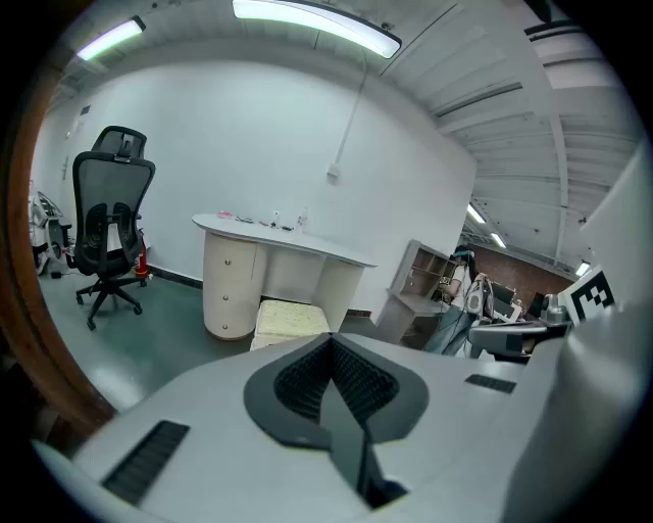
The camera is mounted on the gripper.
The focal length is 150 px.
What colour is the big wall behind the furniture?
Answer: The wall is white.
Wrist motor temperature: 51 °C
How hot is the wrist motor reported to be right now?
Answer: 51 °C
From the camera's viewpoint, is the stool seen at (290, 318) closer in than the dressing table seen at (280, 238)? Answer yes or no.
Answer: Yes
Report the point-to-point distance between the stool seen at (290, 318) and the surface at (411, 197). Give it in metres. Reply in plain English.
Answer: Between the stool seen at (290, 318) and the surface at (411, 197), the distance is 1.632 m.
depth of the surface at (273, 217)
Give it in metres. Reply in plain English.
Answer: The camera depth at the surface at (273, 217) is 1.186 m.
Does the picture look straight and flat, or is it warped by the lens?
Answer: Warped, with a fisheye look and dark corners
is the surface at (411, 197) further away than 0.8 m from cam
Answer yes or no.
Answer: Yes
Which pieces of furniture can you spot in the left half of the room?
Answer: An office chair, a desk with drawers and a cushioned seat
